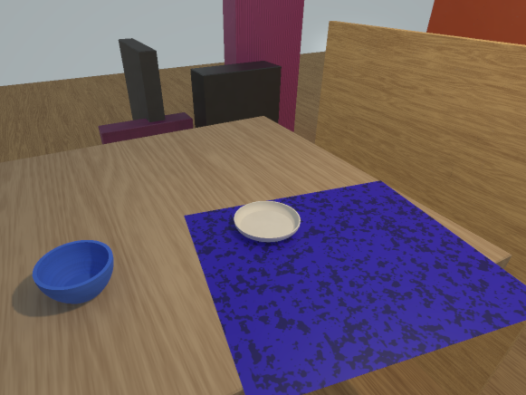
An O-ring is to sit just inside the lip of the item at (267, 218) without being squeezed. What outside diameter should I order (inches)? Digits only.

4.2

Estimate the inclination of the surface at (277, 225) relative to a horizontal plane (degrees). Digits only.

0

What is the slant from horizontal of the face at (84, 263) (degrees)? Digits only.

59

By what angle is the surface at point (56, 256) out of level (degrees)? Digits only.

80

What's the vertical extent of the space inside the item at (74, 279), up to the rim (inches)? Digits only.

1.7

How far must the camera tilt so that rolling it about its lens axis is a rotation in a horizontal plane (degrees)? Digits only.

59

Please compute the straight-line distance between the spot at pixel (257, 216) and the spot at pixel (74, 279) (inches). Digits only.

12.0

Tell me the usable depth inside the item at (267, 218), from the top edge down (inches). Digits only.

0.6

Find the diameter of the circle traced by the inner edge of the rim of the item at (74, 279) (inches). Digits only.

3.4

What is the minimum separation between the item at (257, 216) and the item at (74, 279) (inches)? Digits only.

7.7

